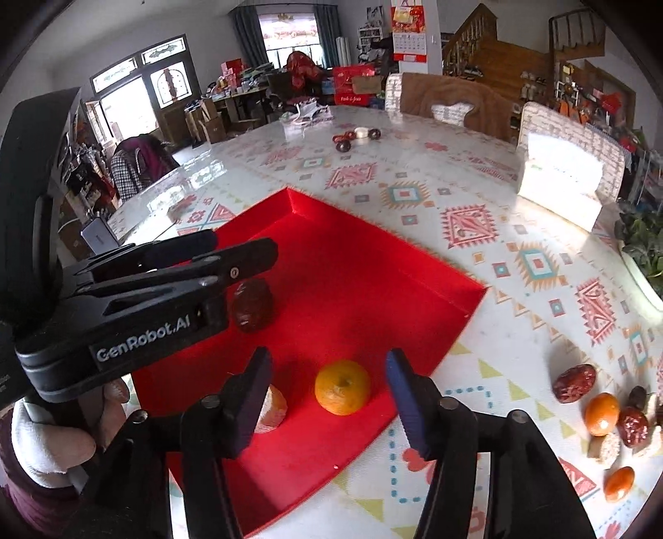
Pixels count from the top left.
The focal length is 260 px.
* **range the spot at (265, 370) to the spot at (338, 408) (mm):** 53
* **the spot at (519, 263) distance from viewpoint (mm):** 204
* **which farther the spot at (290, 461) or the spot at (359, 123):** spot at (359, 123)
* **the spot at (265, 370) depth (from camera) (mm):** 103
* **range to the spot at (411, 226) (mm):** 256
